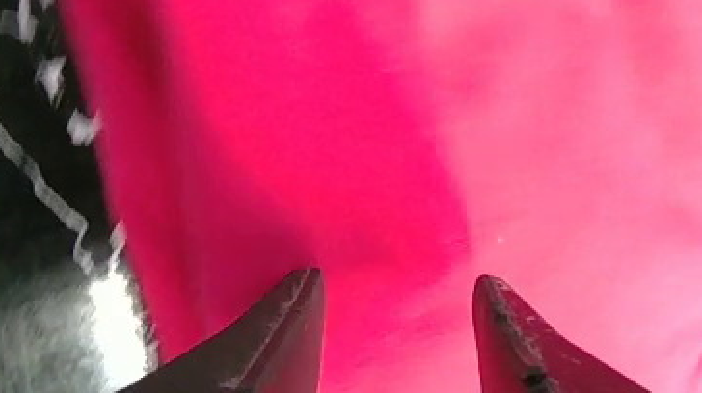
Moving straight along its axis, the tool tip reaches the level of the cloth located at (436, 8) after 4 centimeters.
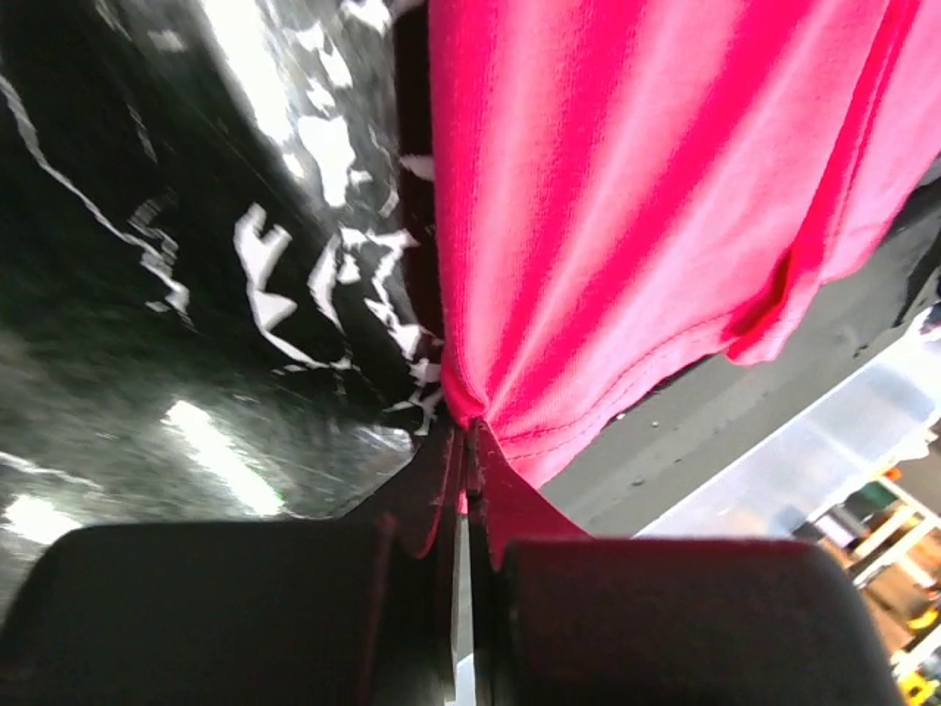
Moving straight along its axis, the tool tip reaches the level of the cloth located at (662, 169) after 4 centimeters.
